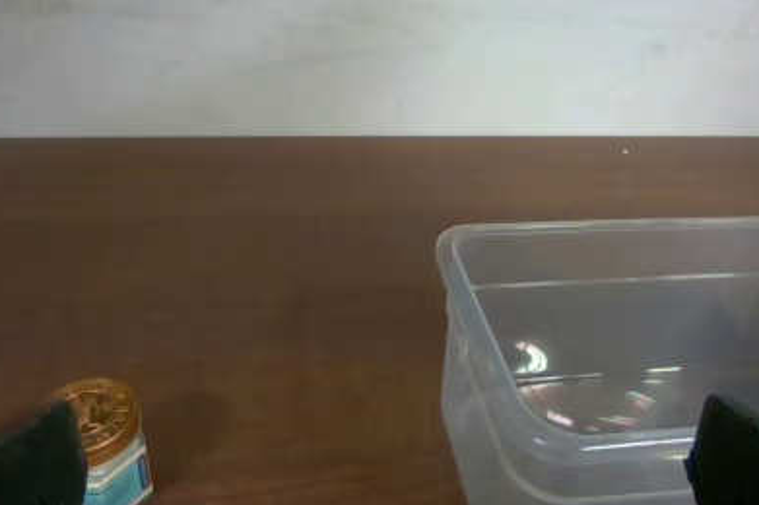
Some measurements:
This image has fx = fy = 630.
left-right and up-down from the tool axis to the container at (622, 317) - 121mm right and 126mm down
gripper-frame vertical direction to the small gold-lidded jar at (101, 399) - Down
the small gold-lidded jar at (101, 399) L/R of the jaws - Left
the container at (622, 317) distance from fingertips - 267mm
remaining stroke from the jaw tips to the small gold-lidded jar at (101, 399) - 119mm
